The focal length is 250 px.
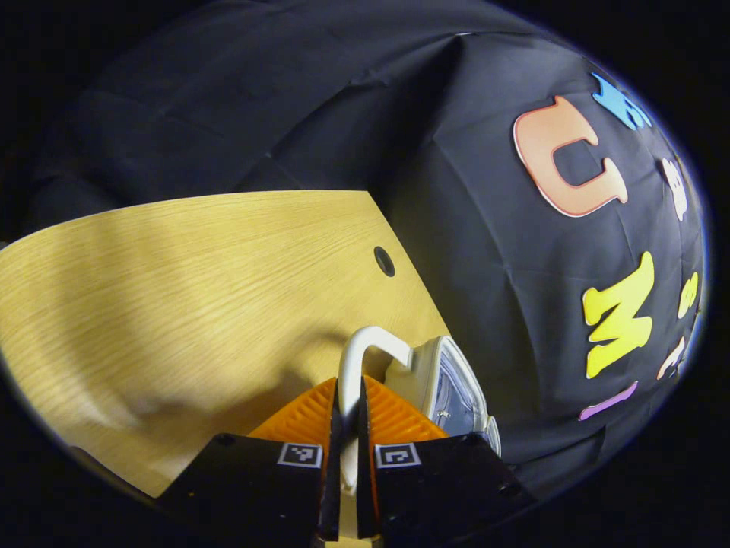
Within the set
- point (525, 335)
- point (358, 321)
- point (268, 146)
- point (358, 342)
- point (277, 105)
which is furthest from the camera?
point (525, 335)

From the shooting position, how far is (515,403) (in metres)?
0.524

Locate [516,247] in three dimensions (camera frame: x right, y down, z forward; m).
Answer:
(0.302, -0.060, 0.409)

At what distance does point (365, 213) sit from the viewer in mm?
377

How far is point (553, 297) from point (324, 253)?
19.58 inches

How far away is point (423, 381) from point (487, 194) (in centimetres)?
39.9

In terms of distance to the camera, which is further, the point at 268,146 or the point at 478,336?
the point at 478,336

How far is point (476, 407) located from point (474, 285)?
0.937 feet

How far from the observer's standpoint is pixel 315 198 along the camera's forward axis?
24.0cm

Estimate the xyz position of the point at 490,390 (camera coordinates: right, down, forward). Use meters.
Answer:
(0.361, 0.375, 0.544)

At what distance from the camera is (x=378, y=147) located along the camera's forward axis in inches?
16.40

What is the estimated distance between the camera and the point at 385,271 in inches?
13.20

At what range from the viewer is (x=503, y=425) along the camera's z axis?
577 millimetres

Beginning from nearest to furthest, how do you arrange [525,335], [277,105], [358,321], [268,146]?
[358,321], [277,105], [268,146], [525,335]

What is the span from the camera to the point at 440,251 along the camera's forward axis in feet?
1.533

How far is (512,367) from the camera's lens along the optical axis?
19.44 inches

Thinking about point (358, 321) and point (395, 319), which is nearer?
point (358, 321)

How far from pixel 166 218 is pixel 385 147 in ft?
1.432

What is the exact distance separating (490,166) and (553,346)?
19.36 inches

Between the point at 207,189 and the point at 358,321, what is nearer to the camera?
the point at 358,321

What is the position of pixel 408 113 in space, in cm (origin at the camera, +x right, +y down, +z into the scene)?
(8.7, -34.7, 35.9)

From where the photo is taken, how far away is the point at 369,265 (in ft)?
0.962

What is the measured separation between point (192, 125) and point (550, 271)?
720mm
